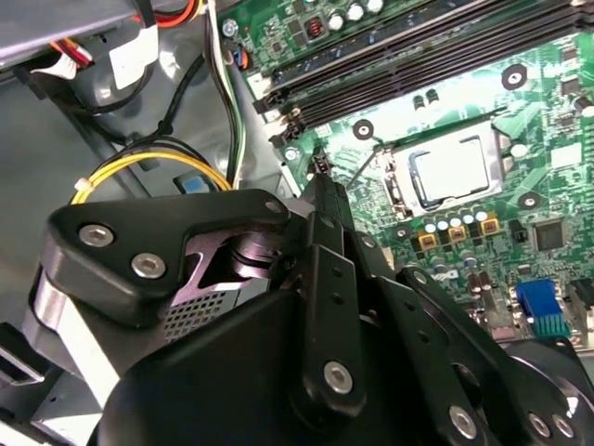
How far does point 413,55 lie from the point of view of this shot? about 175 millimeters
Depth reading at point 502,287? about 253 millimeters
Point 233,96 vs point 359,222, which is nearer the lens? point 233,96
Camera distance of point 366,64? about 177 millimeters
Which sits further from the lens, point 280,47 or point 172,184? point 172,184
